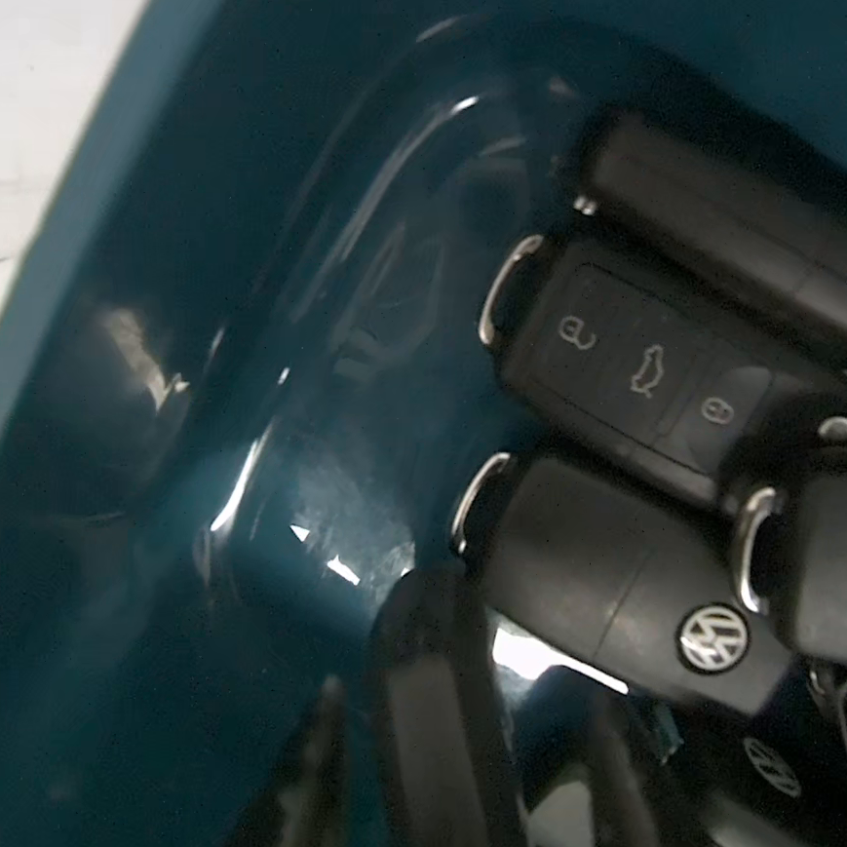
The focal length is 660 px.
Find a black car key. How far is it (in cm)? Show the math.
Location: (635, 363)
Opposite edges: (616, 462), (714, 301)
Span in the image = √((714 − 616)² + (462 − 301)²) = 188 px
Physical span ≈ 2.8 cm
Distance = focal length × physical span ÷ span in the image = 660 × 2.8 ÷ 188 = 9.8 cm
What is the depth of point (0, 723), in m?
0.09
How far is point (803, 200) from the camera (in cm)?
8.9
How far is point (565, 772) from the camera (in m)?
0.13
